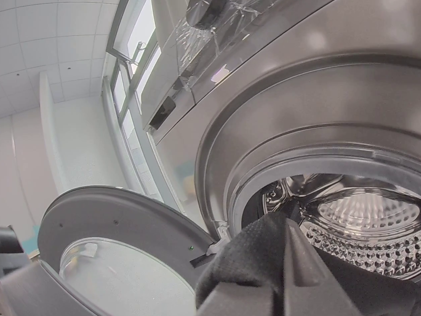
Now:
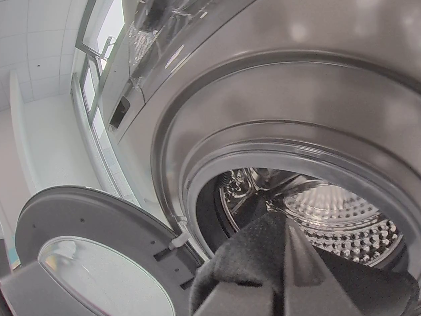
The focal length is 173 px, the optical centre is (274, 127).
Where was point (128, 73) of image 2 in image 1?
[177, 72]
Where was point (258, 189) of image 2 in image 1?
[291, 195]
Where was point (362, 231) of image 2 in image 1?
[397, 242]
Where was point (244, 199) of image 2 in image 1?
[278, 205]
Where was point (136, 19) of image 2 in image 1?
[189, 17]
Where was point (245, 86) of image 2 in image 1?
[317, 88]
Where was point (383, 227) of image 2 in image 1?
[420, 237]
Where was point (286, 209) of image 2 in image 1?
[319, 217]
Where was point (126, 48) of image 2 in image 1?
[172, 48]
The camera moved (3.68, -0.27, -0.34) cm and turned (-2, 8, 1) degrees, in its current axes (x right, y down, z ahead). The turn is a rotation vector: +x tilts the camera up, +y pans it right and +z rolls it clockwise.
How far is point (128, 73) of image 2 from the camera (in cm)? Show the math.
Match in image 1: (177, 72)
Lens distortion: too large to triangulate
Depth ≈ 17.2 cm
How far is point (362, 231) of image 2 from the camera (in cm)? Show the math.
Match in image 1: (397, 242)
Lens distortion: too large to triangulate
Depth ≈ 38.7 cm
